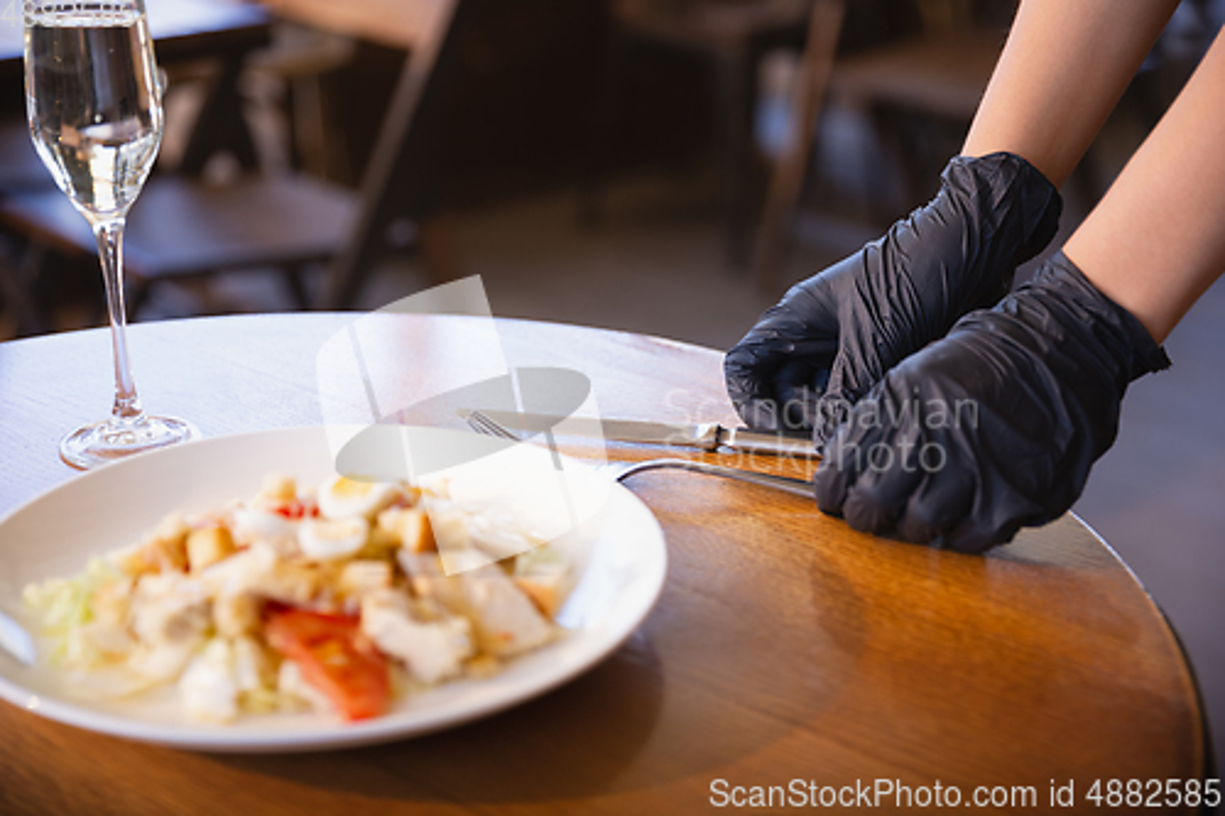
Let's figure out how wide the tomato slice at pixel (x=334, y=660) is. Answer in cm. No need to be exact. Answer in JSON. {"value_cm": 3}
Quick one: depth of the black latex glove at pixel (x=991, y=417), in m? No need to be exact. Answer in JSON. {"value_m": 0.76}
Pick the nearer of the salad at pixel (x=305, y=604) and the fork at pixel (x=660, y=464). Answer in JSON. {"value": "salad"}
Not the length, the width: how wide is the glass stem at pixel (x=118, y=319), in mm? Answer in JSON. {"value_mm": 7}
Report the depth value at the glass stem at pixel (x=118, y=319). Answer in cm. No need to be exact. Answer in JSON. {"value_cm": 84}
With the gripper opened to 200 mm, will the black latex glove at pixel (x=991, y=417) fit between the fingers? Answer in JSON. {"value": true}
